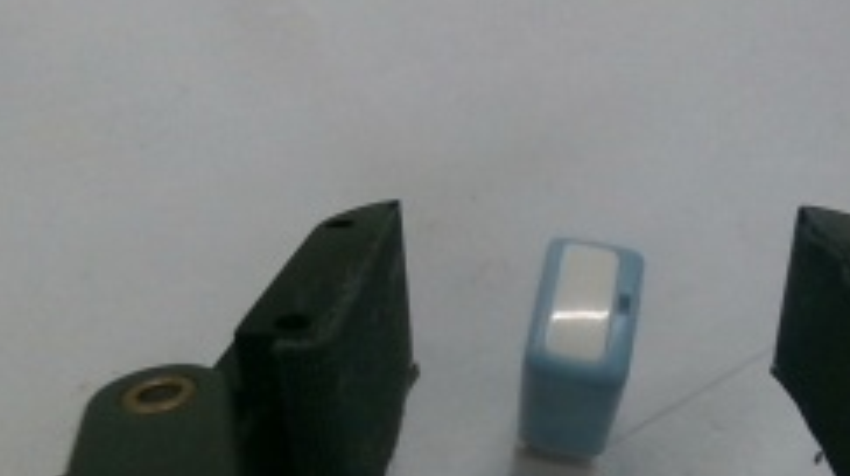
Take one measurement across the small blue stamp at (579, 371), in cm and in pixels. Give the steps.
True size ≈ 1.4 cm
Edge pixels: (523, 360), (626, 381)
Size in the image = sqrt((626 - 523)^2 + (381 - 360)^2) = 105 px
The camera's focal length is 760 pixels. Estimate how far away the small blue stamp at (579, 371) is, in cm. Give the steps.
Depth = focal length * true size / size in the image = 760 * 1.4 / 105 = 10.1 cm
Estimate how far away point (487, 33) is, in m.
0.206
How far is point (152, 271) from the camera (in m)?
0.173
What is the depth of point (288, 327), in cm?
8.1
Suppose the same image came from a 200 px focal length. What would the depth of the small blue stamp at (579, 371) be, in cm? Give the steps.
Depth = focal length * true size / size in the image = 200 * 1.4 / 105 = 2.7 cm
